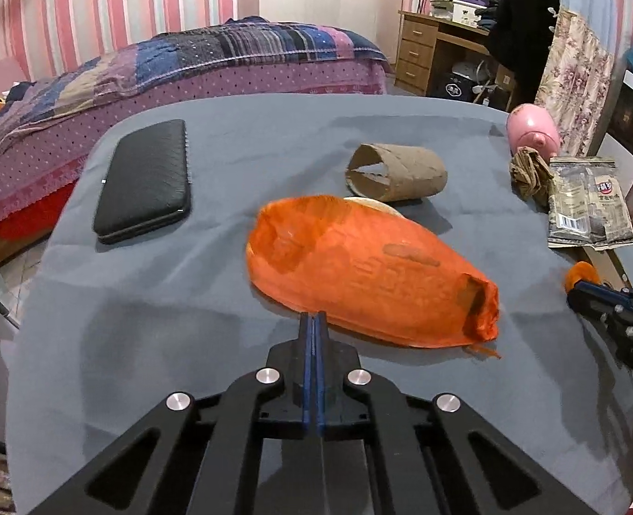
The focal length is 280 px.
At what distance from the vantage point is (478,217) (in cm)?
20.1

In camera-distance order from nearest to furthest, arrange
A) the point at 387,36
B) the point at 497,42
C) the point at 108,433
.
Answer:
1. the point at 108,433
2. the point at 497,42
3. the point at 387,36

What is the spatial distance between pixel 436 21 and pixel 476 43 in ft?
1.34

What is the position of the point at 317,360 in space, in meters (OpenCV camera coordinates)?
(0.001, 0.035, 0.092)

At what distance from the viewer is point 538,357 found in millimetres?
125

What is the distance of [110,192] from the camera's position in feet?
0.60

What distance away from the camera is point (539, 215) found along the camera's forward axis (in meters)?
0.21

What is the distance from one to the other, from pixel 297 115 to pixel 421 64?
2280 mm

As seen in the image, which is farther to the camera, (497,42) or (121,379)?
(497,42)

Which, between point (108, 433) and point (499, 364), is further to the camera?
point (499, 364)

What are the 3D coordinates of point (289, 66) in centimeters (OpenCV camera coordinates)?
(-9.6, -69.8, 87.6)

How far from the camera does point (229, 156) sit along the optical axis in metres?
0.23

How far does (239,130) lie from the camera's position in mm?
258

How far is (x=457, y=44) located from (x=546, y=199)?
210.5 centimetres

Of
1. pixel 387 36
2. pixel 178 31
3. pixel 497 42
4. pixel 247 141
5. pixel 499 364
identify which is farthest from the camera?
pixel 387 36

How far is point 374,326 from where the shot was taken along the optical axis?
0.13m

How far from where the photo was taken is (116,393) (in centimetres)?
10.5

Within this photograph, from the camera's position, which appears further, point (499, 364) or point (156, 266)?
point (156, 266)

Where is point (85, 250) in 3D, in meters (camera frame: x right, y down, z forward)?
(-0.173, -0.004, 0.162)

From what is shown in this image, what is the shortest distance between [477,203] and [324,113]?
0.590ft

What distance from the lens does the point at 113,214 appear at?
167 mm

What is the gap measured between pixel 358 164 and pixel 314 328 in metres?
0.14

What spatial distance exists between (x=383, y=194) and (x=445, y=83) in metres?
2.32
